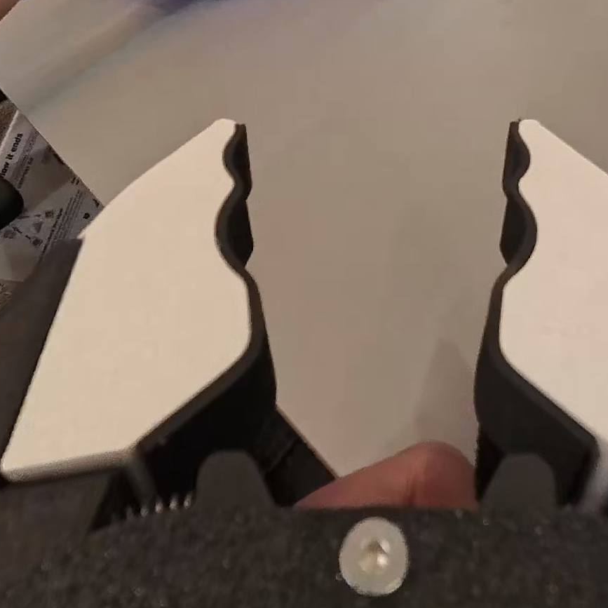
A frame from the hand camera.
Q: Which is the far one, the grey table at (437, 2) or the surface at (489, 163)? Use a full sentence.
A: Of the grey table at (437, 2) and the surface at (489, 163), the more distant from the viewpoint is the grey table at (437, 2).
Q: the depth at the surface at (15, 444)? Use a full sentence.
A: The camera sees the surface at (15, 444) at a depth of 7.2 cm.
Q: depth from camera for the surface at (593, 29)
Use a full sentence.
A: The distance from the camera to the surface at (593, 29) is 25.5 cm.
Q: For this image, determine the depth of the surface at (59, 207). Use a full sentence.
A: The distance between the lens and the surface at (59, 207) is 80.6 cm.
Q: What is the depth value of the surface at (138, 453)? Use a full sentence.
A: The camera is separated from the surface at (138, 453) by 7.0 cm.
